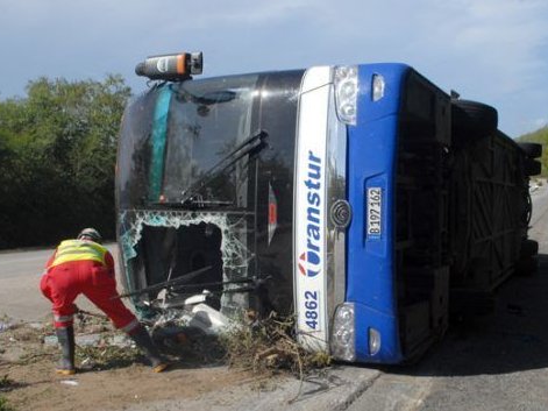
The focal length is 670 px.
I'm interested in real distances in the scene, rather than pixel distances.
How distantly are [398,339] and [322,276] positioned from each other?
74cm

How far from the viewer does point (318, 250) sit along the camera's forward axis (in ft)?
16.8

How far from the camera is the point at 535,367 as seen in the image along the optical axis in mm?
5524

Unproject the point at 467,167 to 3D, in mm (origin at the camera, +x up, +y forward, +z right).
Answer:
(408, 7011, 2049)

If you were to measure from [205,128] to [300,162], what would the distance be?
935 mm

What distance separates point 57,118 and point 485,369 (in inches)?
1003

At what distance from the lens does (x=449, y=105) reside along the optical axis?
6.05 m

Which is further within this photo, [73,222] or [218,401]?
[73,222]

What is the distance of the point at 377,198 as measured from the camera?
4.94 metres

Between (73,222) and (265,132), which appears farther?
(73,222)

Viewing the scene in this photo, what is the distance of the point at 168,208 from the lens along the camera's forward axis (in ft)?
18.7

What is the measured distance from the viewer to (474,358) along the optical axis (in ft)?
19.2

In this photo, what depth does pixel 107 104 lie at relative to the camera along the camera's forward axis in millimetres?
34147

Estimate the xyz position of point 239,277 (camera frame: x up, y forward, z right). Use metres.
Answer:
(-0.58, 5.42, -0.28)

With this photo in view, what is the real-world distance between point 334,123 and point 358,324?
5.03ft

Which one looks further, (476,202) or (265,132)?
(476,202)

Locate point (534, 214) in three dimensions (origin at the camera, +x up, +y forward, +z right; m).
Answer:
(-0.51, 36.17, 14.34)

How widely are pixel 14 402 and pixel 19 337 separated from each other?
2.28m

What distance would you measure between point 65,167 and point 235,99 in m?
22.4

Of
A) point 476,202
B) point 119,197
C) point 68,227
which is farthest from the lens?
point 68,227

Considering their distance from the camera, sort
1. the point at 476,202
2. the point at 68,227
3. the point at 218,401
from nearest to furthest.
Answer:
the point at 218,401, the point at 476,202, the point at 68,227

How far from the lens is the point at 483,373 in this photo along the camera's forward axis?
212 inches

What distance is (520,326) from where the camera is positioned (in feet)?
23.5
